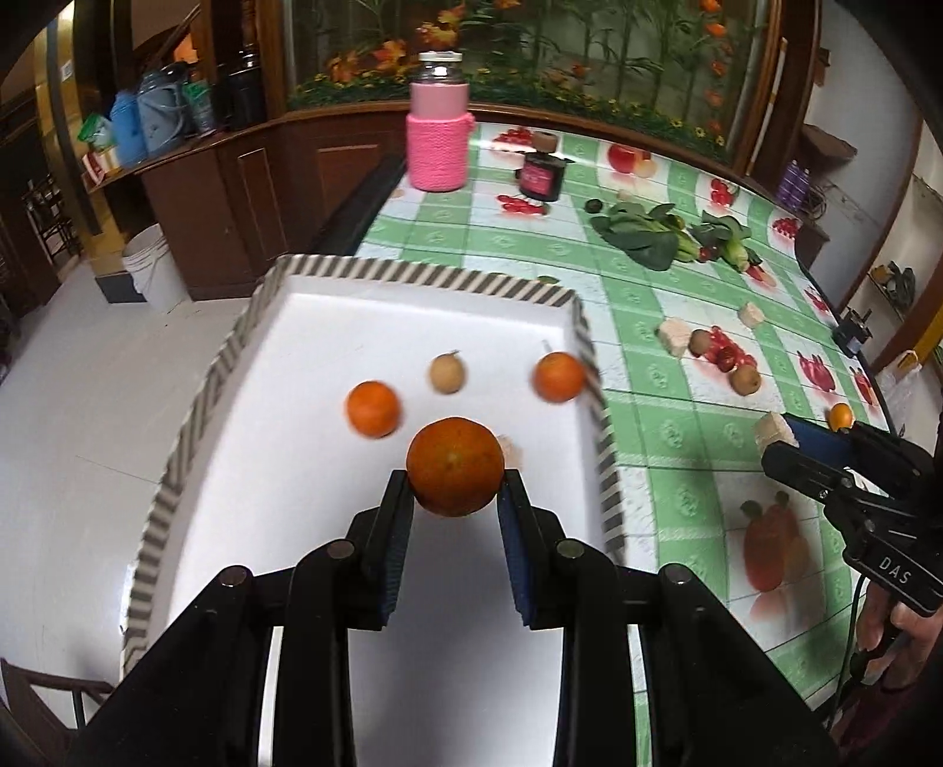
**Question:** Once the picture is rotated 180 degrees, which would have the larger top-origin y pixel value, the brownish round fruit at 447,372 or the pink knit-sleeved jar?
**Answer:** The pink knit-sleeved jar.

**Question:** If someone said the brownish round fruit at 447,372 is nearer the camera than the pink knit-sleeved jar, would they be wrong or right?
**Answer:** Right.

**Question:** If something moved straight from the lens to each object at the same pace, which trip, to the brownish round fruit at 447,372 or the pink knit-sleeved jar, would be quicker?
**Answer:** The brownish round fruit.

